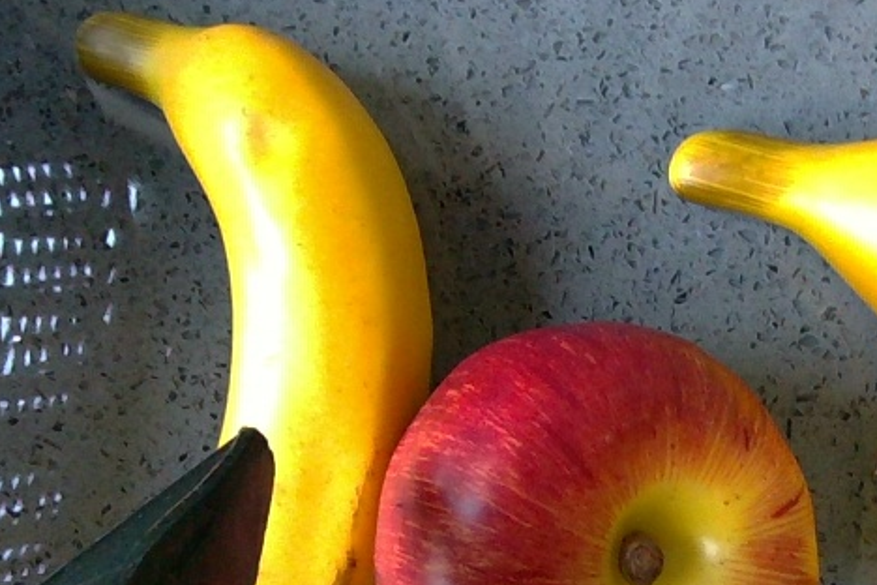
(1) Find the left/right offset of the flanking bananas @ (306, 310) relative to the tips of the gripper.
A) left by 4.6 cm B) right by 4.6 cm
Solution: A
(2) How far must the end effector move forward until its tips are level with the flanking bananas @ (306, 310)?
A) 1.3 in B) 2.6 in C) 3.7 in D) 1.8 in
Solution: D
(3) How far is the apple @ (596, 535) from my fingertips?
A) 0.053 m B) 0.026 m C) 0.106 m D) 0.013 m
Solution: D
